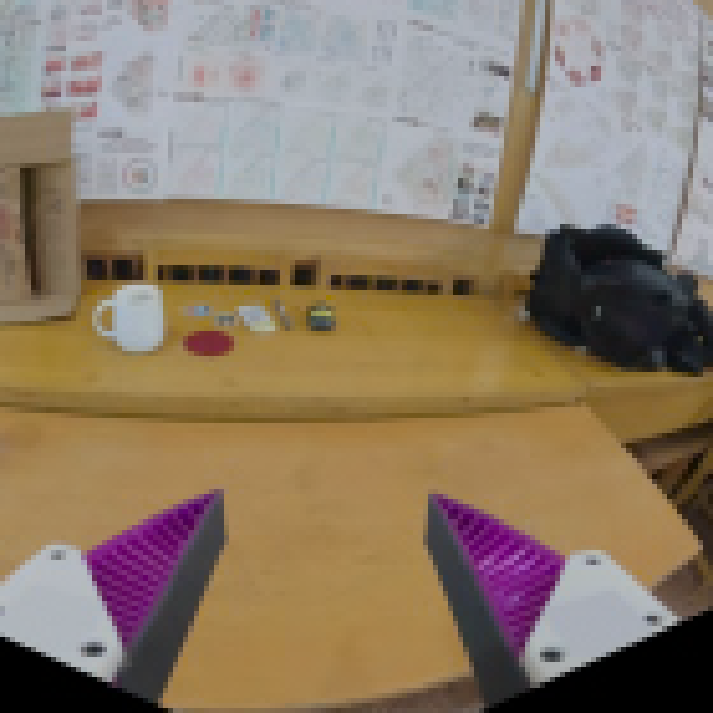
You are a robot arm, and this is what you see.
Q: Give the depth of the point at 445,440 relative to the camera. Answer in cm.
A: 72.6 centimeters
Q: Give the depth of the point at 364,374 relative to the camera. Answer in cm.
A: 77.6 centimeters
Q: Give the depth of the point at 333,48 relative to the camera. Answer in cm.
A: 82.2 centimeters
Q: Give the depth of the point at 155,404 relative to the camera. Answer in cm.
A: 63.0 centimeters
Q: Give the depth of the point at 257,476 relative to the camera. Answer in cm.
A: 59.0 centimeters
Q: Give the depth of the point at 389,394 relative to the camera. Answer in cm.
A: 73.7 centimeters
